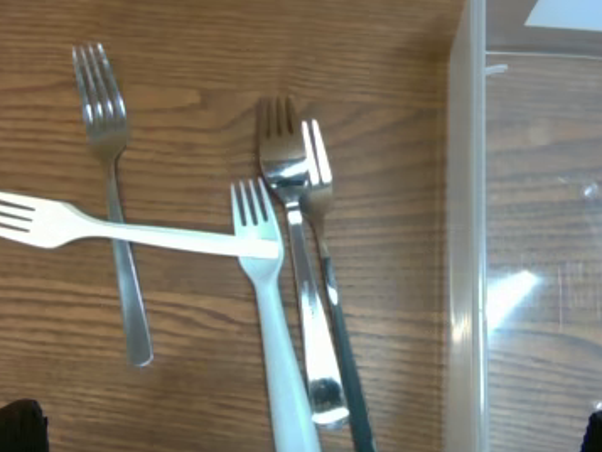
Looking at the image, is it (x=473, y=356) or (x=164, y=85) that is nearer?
(x=473, y=356)

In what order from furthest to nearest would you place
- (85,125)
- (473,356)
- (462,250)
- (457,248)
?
(85,125) → (457,248) → (462,250) → (473,356)

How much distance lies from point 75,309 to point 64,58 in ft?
0.511

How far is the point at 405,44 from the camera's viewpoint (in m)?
0.337

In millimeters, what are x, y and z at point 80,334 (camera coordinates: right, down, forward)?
(-119, 59, 297)

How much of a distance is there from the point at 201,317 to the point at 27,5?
230 mm

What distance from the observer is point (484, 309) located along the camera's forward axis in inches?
7.95

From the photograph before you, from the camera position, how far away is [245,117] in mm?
327

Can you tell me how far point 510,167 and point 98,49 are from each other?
0.848ft

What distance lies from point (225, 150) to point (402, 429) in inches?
7.18

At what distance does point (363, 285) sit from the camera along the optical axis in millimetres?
300

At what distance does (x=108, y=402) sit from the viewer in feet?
0.944

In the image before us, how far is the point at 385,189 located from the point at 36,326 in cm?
20.7

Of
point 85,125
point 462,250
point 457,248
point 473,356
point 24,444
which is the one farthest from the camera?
point 85,125

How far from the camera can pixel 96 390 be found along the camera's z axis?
11.40 inches

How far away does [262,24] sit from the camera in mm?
343

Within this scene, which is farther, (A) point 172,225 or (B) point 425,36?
(B) point 425,36

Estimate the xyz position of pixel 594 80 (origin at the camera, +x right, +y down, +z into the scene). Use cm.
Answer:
(17.8, -8.9, 32.7)

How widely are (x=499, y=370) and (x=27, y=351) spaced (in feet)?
0.828

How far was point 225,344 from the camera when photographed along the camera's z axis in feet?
0.963

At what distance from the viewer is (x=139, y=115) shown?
33.0 centimetres

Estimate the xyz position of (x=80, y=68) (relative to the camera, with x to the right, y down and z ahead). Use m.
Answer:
(-0.135, -0.096, 0.338)

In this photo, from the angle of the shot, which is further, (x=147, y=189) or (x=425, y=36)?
(x=425, y=36)
